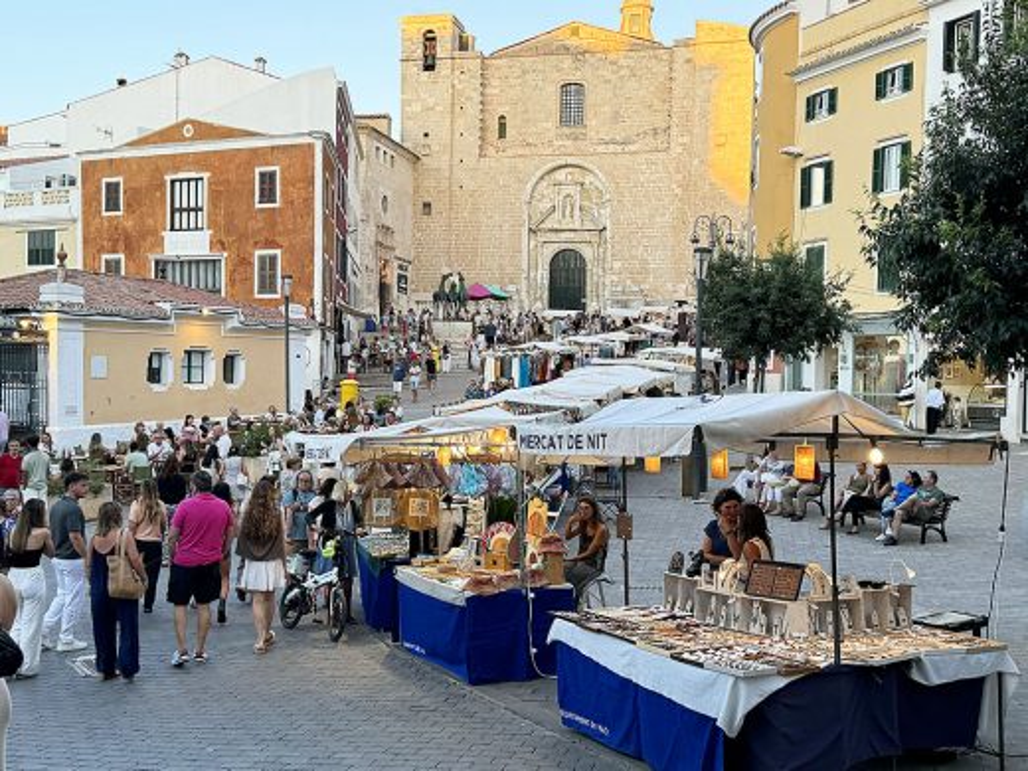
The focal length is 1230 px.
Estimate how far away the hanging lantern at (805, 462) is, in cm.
893.0
